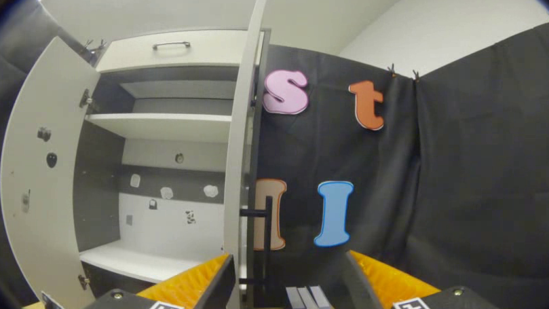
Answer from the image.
Between pixel (408, 221) and pixel (168, 128), which is further from where the shot was taken?
pixel (408, 221)
Between pixel (417, 249) and pixel (425, 32), which is further from where the shot was taken?
pixel (425, 32)
Between pixel (409, 70) and pixel (296, 7), which is further from where the shot was taken?
pixel (296, 7)
How far is pixel (250, 252) from where the picture was taken? Answer in cm. Roughly is fine. Just the number.
42
how far apart pixel (250, 252) and pixel (417, 249)
Answer in cm. Roughly is fine. Just the number.
78
How far is pixel (409, 70) away from pixel (168, 128)? Answer in cm. Roughly is fine. Just the number.
139
Calculate the distance from pixel (408, 221) to pixel (296, 7). Answer in cm. Roughly is fine. Just the number.
202
